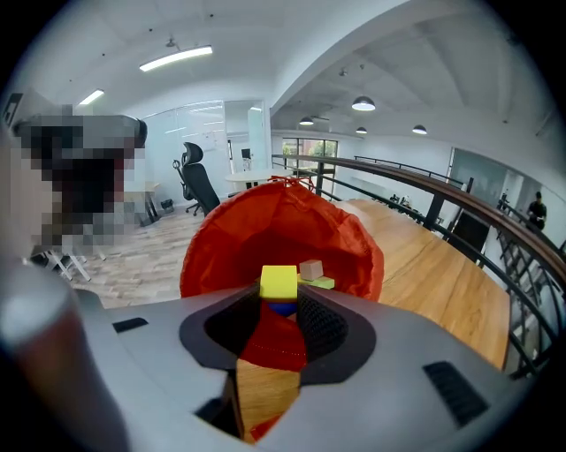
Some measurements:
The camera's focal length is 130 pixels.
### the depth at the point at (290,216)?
0.2 metres

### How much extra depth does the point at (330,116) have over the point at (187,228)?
2.6 metres

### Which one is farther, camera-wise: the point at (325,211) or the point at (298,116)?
the point at (298,116)

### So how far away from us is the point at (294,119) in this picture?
5.1 metres

